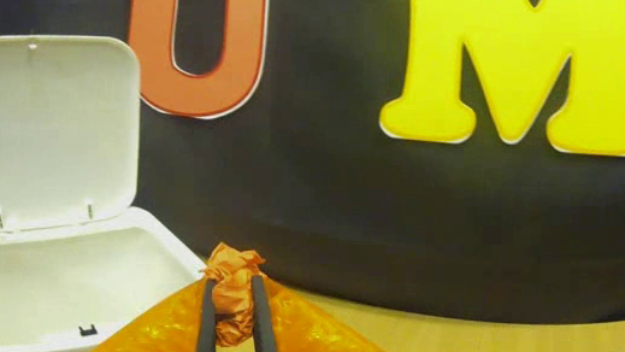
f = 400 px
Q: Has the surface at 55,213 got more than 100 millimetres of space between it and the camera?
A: yes
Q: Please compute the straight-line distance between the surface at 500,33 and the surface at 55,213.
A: 529 millimetres
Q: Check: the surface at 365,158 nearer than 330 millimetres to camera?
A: no
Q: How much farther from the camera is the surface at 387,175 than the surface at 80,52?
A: 257 millimetres
